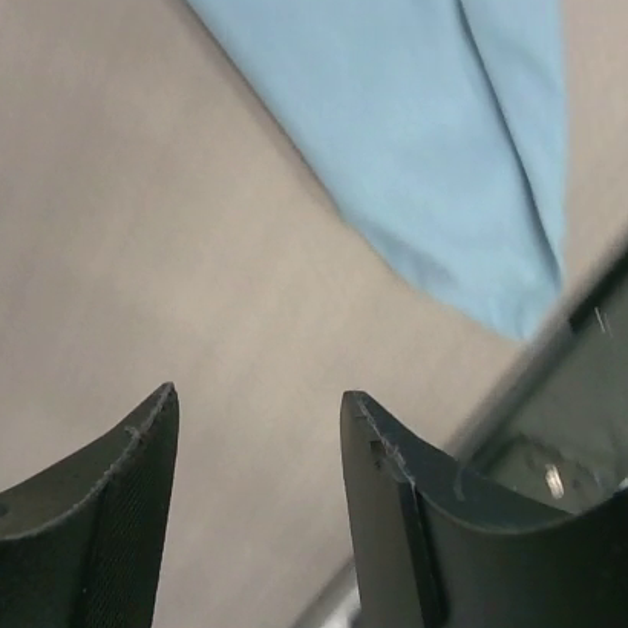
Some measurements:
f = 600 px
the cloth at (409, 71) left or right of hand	right
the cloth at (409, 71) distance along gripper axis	18.2 cm
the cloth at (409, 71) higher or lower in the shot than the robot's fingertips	higher
